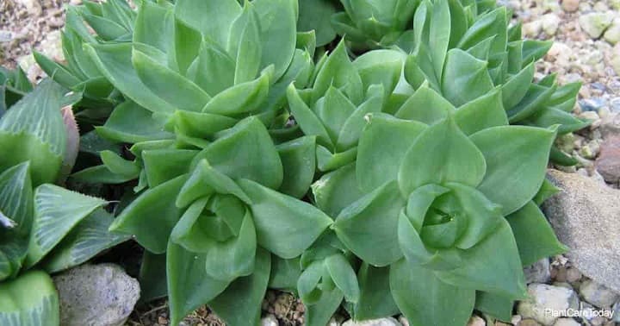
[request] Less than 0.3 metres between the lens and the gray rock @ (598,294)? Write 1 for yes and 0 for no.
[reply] 0
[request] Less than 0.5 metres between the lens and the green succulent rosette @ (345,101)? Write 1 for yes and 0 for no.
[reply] 1
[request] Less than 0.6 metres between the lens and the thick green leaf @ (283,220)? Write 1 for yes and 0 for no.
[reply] 1
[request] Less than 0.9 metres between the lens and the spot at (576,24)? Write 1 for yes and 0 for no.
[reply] 1
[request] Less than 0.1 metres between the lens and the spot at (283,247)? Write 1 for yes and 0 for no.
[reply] 0
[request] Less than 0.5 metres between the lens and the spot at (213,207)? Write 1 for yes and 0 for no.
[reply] 1
